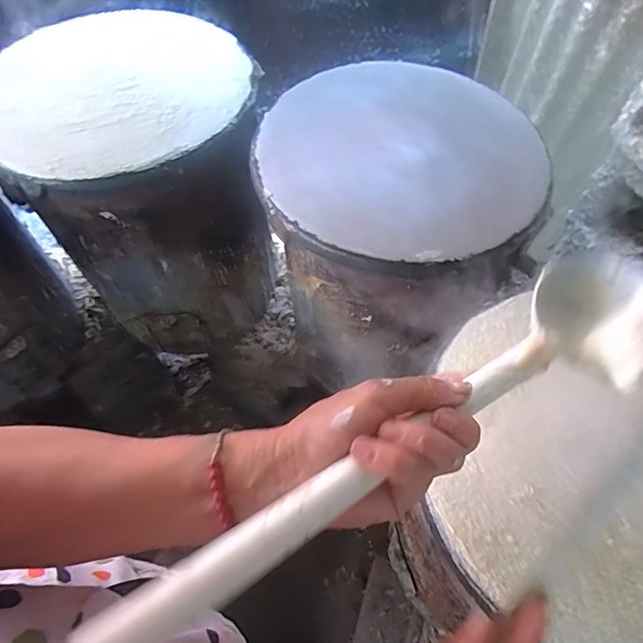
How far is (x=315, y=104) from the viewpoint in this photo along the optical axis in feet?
2.34

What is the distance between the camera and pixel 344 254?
57.7 centimetres

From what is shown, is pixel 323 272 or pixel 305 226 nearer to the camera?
pixel 305 226

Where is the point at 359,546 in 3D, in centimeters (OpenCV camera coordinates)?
(9.1, 53.2, 112.1)

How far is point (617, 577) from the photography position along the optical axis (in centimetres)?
37.1

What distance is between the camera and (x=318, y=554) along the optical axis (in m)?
1.12

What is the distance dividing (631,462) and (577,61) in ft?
2.56

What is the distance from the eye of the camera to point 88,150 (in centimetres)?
68.4

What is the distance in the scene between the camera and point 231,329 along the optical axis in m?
1.01

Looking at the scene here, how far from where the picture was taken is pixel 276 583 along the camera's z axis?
1.10 meters

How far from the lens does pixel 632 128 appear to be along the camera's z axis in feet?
2.34

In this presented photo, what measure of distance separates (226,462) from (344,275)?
41.1 centimetres

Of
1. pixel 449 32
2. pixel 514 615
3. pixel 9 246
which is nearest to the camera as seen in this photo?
pixel 514 615

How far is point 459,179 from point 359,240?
0.16 m

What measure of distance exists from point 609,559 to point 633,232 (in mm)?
637

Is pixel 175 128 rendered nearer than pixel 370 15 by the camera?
Yes

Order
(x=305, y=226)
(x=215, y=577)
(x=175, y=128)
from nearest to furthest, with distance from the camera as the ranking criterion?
1. (x=215, y=577)
2. (x=305, y=226)
3. (x=175, y=128)

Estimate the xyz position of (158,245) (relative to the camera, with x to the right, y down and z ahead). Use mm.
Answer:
(-240, -111, 759)

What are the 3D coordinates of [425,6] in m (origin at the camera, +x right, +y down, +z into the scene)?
(0.299, -0.886, 1.435)

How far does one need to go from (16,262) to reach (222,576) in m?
0.83

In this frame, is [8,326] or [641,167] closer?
[641,167]

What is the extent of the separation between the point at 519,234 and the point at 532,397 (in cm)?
22.5

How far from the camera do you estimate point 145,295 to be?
87.4 centimetres
